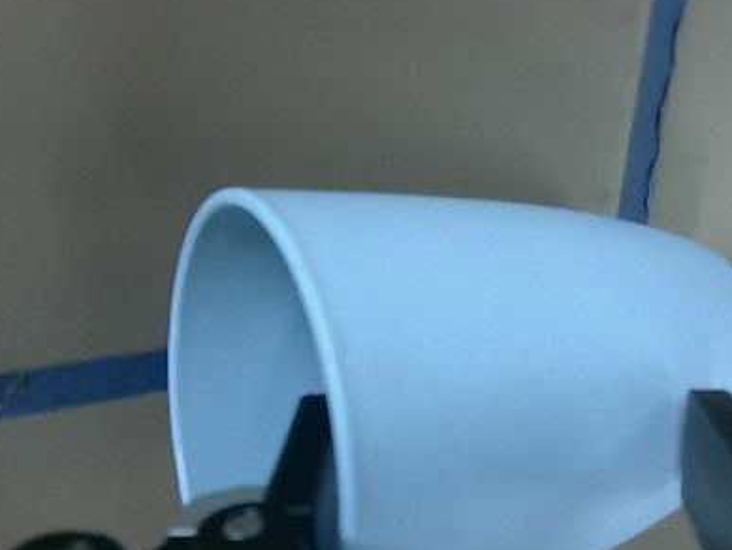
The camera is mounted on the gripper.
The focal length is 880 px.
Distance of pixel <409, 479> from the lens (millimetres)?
roughly 119 mm

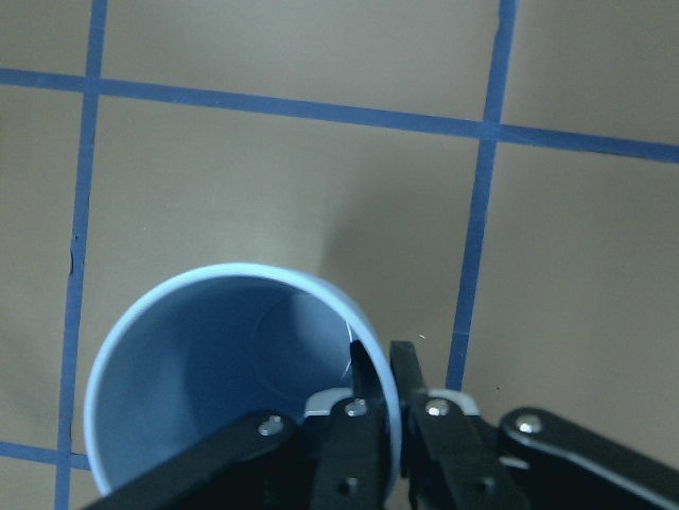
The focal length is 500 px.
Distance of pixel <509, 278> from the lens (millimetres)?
roughly 288 mm

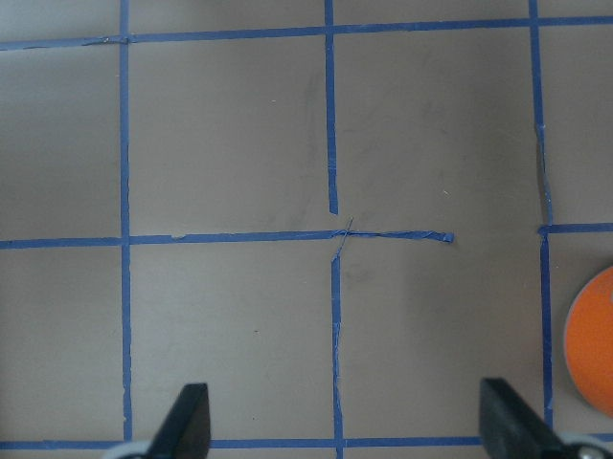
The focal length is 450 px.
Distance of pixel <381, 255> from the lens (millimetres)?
roughly 512 mm

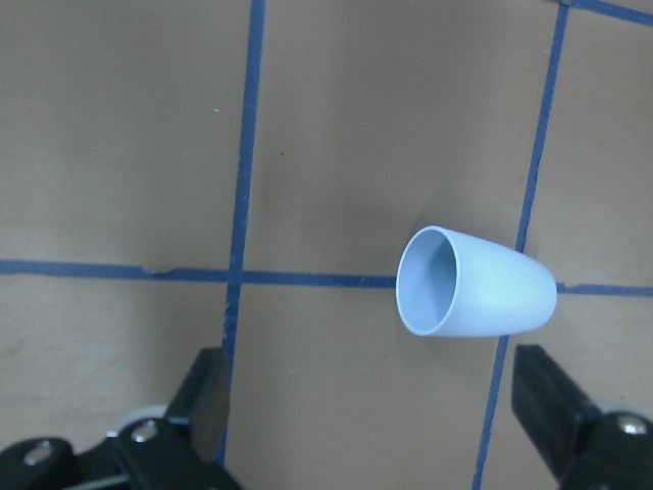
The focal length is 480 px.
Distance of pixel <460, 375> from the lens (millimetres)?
roughly 422 mm

